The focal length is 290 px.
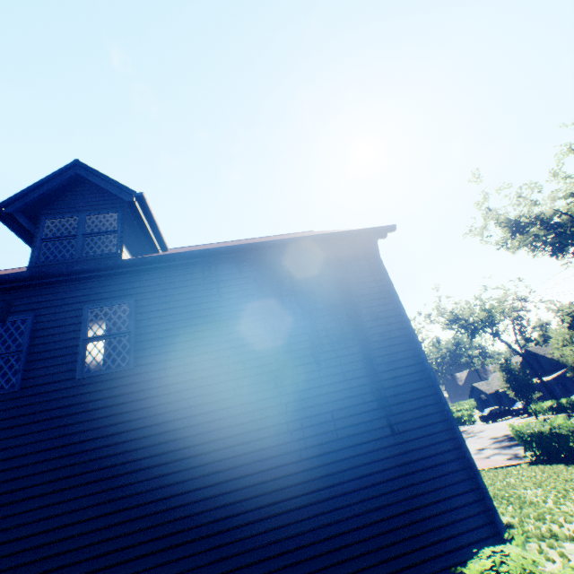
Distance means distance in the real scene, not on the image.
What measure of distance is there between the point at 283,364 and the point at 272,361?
252 mm

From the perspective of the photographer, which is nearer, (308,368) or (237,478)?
(237,478)

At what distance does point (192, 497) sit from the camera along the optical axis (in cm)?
483

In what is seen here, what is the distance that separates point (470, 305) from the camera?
36.3 metres

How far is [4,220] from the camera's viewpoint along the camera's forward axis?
7.09m

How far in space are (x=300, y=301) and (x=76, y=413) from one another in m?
4.88

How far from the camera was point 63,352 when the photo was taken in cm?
579

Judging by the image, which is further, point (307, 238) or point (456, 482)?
point (307, 238)

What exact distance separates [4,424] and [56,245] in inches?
192

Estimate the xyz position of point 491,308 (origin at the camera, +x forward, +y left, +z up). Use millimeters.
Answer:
(32250, -23029, -2469)

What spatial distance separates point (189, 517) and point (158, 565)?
691 mm

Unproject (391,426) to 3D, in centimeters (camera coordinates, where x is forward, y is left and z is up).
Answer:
(564, -205, -274)

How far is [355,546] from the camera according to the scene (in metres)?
4.70

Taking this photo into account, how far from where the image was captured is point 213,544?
4.56 m

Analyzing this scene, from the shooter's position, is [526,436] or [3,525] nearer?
[3,525]

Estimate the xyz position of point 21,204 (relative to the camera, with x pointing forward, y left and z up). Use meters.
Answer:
(7.09, 6.57, 2.03)

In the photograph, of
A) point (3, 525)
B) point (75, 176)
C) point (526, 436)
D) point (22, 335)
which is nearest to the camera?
point (3, 525)

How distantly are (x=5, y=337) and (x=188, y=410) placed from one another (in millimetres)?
4415

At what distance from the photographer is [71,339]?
5918 millimetres

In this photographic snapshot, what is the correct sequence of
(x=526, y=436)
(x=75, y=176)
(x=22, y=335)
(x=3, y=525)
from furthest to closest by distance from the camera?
(x=526, y=436) → (x=75, y=176) → (x=22, y=335) → (x=3, y=525)

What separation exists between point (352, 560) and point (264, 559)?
143 cm

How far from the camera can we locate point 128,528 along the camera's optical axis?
15.0 feet

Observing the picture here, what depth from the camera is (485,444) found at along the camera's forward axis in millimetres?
23906
